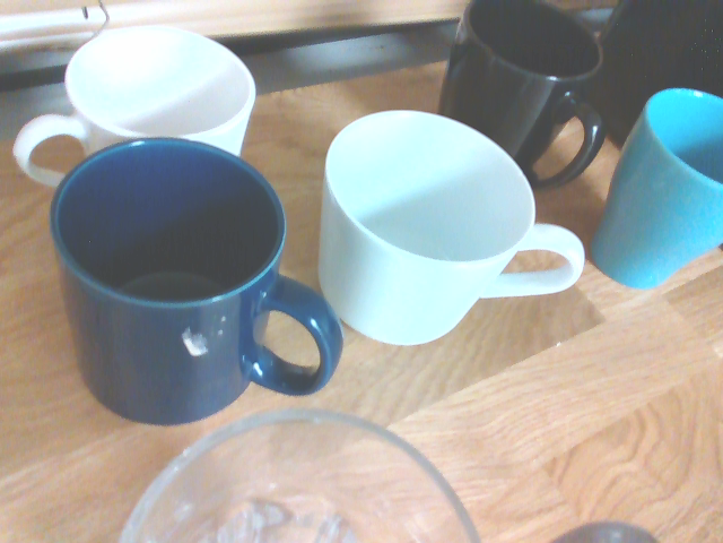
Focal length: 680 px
Query: Tell me how far into the scene the light blue cup near (661, 194) sits, measured from the camera.
(A) 0.25 m (B) 0.37 m
Result: (B) 0.37 m
Query: Tell me the distance from the camera to the black mug near (531, 79).
(A) 0.36 m (B) 0.20 m
Result: (A) 0.36 m
Query: How far does the camera sit from pixel (172, 417)?
(A) 0.17 m (B) 0.29 m (C) 0.06 m (D) 0.10 m
Result: (B) 0.29 m
